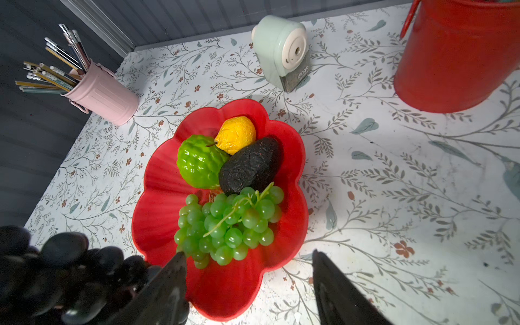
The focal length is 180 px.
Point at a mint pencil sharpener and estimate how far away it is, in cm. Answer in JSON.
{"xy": [282, 51], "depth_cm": 23.3}
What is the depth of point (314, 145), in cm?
25.2
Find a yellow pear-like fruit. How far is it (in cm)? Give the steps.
Location: (237, 133)
Edge pixels: (216, 145), (252, 123)
Span in pixels = sqrt((252 - 216)^2 + (145 - 123)^2) = 42 px
Actual span ≈ 5.6 cm
Depth = focal length * actual span / span in pixels = 180 * 5.6 / 42 = 24.0 cm
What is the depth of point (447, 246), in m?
0.168
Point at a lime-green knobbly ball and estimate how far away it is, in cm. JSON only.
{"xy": [200, 162], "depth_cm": 23.5}
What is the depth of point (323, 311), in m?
0.082
